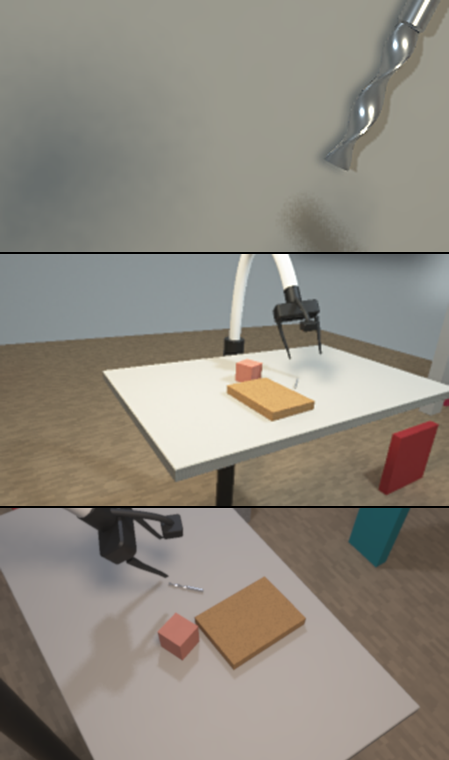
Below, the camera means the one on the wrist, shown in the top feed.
Say whether the drill bit is less than 0.04 metres from the pincer tips. True or false?
Answer: false
